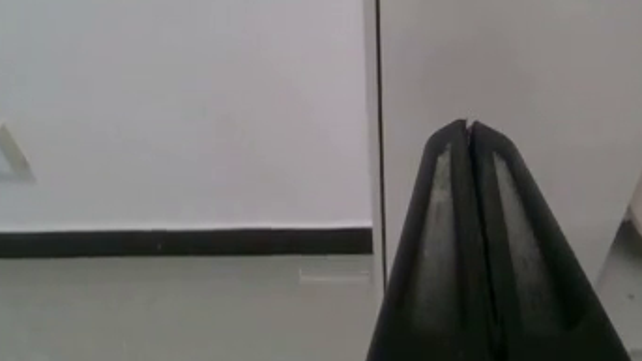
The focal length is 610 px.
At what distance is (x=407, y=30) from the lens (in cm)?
49.1

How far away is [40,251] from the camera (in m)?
1.32

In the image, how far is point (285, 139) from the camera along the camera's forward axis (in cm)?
105.6

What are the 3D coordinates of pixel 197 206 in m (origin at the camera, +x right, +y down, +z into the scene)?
(-0.227, 0.048, 1.207)

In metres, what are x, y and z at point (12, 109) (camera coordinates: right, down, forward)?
(-0.483, -0.114, 1.056)

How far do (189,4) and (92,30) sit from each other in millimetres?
153

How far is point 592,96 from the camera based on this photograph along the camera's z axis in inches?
21.17

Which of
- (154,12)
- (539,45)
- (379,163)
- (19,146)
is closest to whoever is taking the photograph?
(539,45)

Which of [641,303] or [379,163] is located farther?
[641,303]

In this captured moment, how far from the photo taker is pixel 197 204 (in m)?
1.20

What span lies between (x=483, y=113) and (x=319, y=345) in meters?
0.71

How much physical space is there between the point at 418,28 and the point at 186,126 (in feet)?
2.09

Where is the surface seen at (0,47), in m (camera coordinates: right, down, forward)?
(-0.458, -0.194, 0.965)

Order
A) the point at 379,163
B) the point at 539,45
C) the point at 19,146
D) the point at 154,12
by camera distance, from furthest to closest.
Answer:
the point at 19,146 → the point at 154,12 → the point at 379,163 → the point at 539,45

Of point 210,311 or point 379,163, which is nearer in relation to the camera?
point 379,163

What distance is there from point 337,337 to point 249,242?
261mm

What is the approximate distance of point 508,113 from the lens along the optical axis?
55.6 centimetres

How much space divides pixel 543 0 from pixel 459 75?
0.10 m

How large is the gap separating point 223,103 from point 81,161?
30.1cm

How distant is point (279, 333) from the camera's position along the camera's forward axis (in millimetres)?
1174

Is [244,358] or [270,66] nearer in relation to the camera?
[270,66]

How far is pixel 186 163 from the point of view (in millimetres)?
1119

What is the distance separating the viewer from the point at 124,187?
3.868ft
